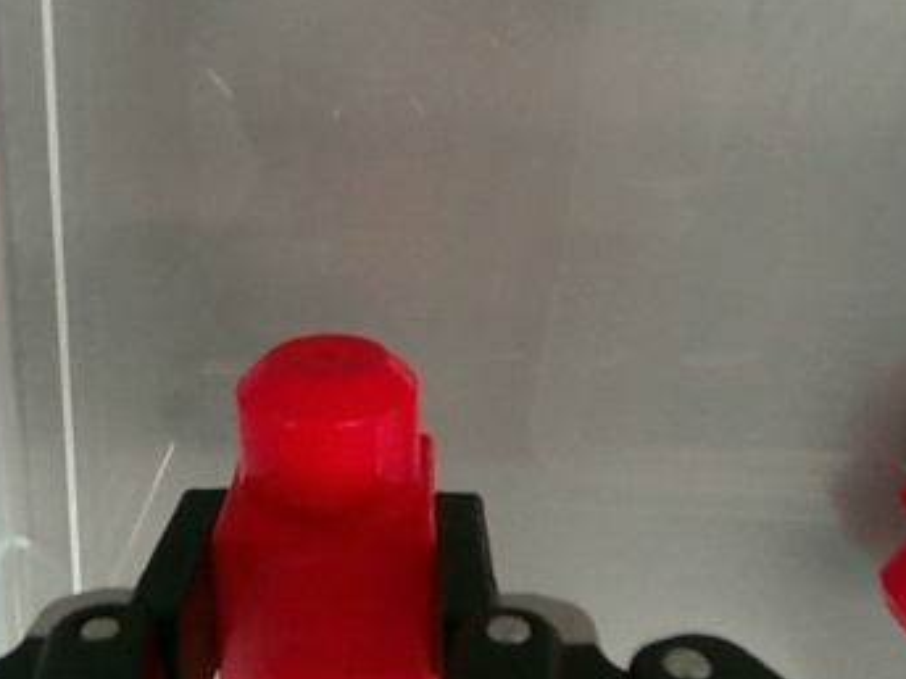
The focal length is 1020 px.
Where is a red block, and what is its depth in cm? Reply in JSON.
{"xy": [325, 551], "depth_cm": 13.8}
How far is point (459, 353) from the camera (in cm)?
23.4
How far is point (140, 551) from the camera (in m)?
0.257
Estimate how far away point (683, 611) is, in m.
0.258
